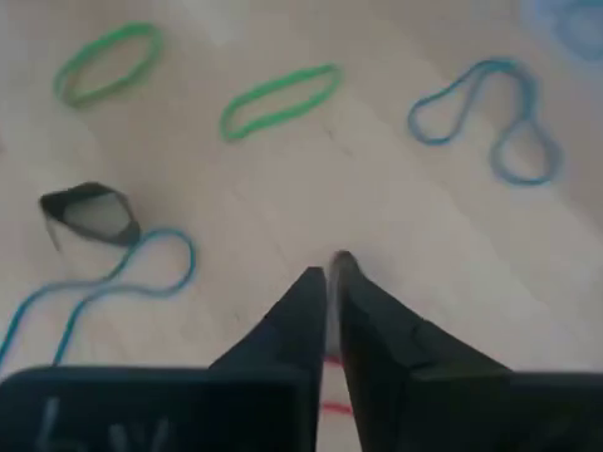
Identify whichever of the spot at 185,308 and the spot at 353,48 lies farther from the camera. spot at 353,48
Find the depth of the spot at 50,348. Answer in mm. Leave out the unit. 213
Along the viewing direction, how far away is the spot at 539,196? Answer in mm. Leave out the unit. 225
Can you estimate how far the spot at 539,196 is from the spot at 353,48? Answer in mm. Leave out the unit. 138
Depth of the spot at 230,107 from the viewer? Answer in mm. Leave out the unit. 244
Work out how far the spot at 534,314 is from the camera's viewpoint. Answer in mm. Leave out the unit. 210
Depth reading at the spot at 135,234? Answer in mm. Leave out the unit. 226
